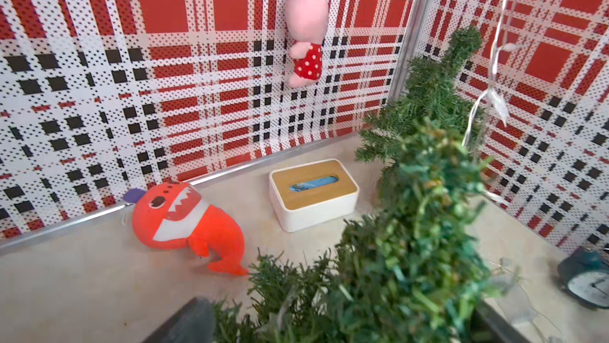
Scanning the picture right to left like Arabic text, which would you reach first, the orange shark plush or the tree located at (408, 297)?
A) the tree B) the orange shark plush
A

Which direction, left or right as seen by the camera, moves the orange shark plush horizontally farther from the tree?
A) right B) left
B

